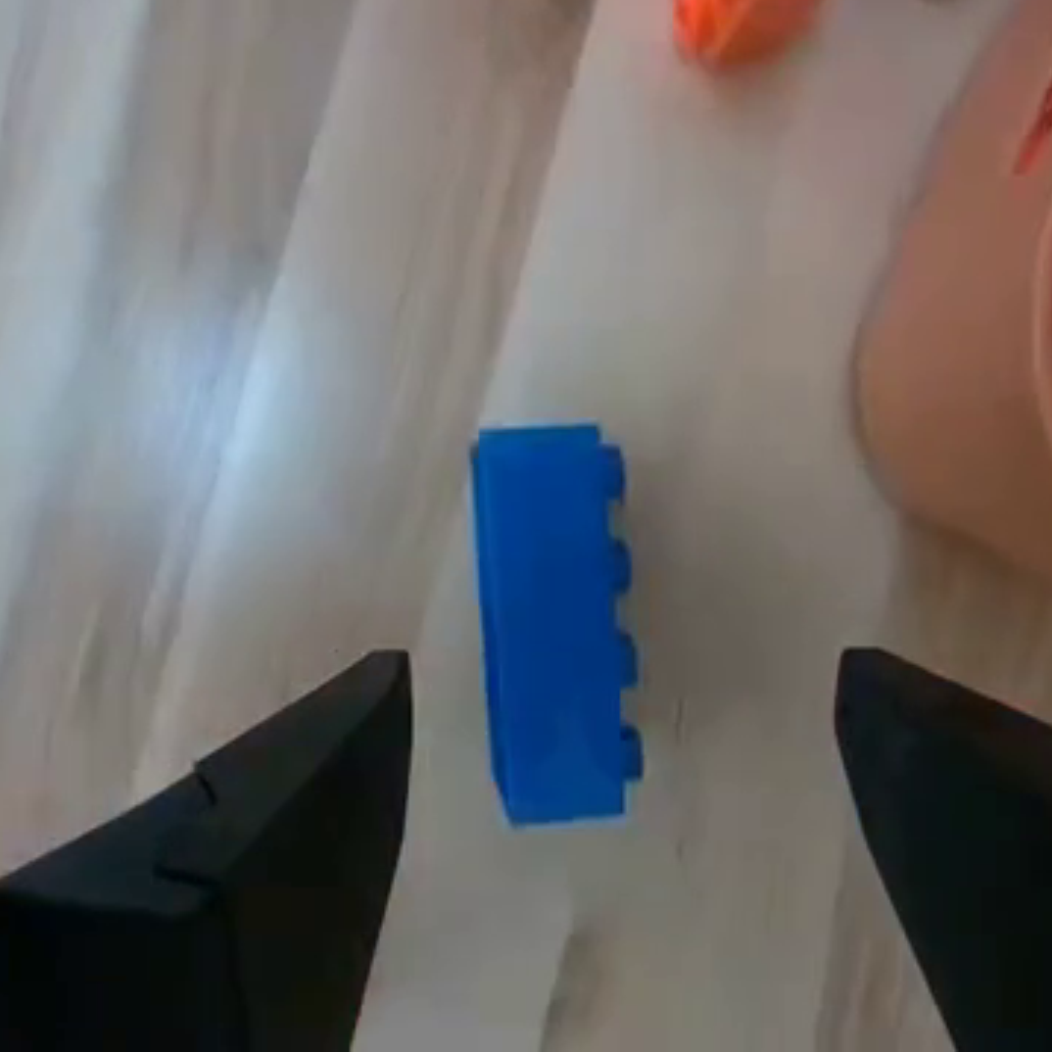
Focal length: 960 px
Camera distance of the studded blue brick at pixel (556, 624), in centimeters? about 15.6 cm
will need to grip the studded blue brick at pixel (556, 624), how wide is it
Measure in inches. about 0.9 in
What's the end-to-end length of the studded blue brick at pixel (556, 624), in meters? about 0.066 m
